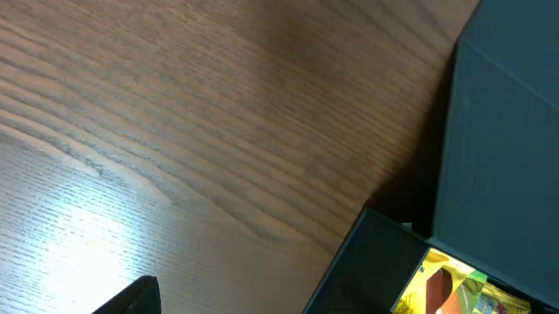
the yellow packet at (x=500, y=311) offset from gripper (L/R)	24.0 cm right
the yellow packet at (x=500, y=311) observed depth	29.7 cm
